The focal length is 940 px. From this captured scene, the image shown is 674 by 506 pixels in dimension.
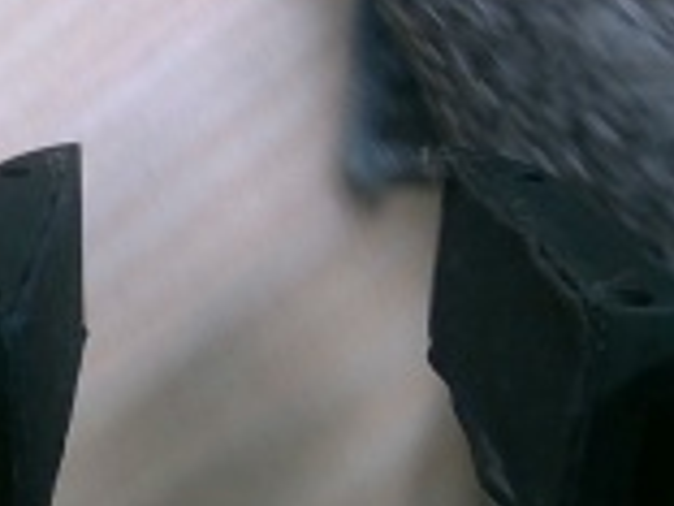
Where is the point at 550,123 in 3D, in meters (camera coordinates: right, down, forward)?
(0.029, -0.018, 0.136)

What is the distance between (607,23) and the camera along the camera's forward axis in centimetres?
14.6

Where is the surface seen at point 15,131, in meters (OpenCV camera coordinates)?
(-0.048, -0.018, 0.135)

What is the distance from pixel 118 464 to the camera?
0.123 metres

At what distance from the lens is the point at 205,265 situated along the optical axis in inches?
5.24

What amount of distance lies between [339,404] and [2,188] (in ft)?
0.195

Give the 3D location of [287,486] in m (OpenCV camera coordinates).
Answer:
(-0.007, 0.030, 0.126)

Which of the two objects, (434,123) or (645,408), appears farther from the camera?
(434,123)

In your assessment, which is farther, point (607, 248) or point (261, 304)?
point (261, 304)

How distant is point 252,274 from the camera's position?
0.439ft

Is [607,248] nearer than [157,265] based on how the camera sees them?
Yes

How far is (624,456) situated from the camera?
0.080 m

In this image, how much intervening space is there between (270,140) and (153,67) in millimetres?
22

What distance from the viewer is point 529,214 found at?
0.093 metres

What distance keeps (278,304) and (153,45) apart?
4.5 cm

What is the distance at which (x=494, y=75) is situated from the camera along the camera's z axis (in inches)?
5.43

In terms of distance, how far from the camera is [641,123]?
0.445 ft

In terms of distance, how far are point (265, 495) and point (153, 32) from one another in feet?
0.234

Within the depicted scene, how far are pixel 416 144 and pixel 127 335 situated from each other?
4.8cm

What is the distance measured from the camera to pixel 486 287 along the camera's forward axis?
0.094 metres

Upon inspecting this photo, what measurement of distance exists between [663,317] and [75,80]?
9.4 centimetres
